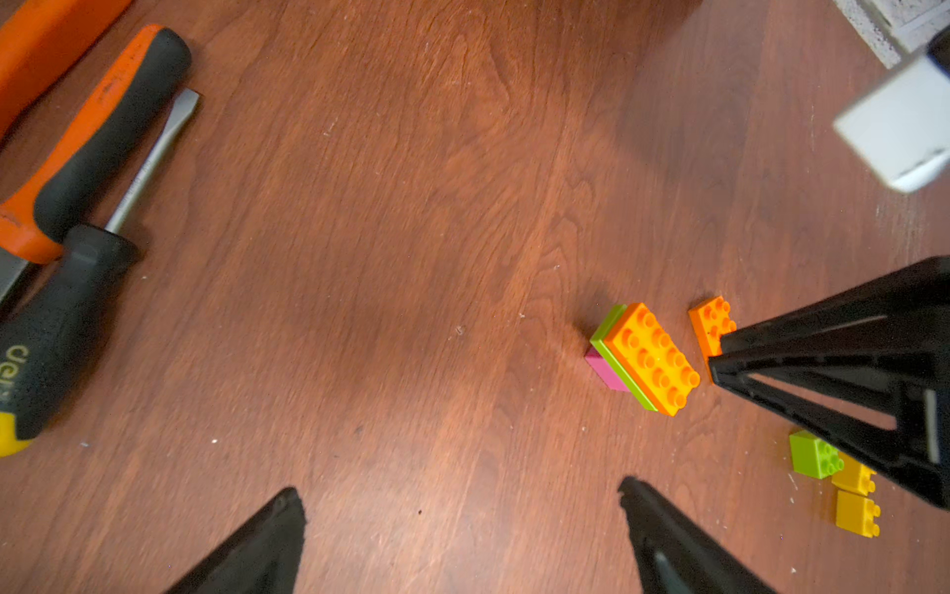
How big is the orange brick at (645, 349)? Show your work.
Physical size ≈ 6.7 cm
Edges: (620, 317), (686, 401)
Size in the image = √((686 − 620)² + (401 − 317)²) = 107 px
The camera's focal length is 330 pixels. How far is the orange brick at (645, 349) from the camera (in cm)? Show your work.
Distance = focal length × physical size / size in the image = 330 × 6.7 / 107 = 20.7 cm
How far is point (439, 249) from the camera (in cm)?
20.6
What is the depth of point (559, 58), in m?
0.249
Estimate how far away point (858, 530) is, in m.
0.308
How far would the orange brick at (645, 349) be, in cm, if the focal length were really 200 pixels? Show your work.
Distance = focal length × physical size / size in the image = 200 × 6.7 / 107 = 12.5 cm
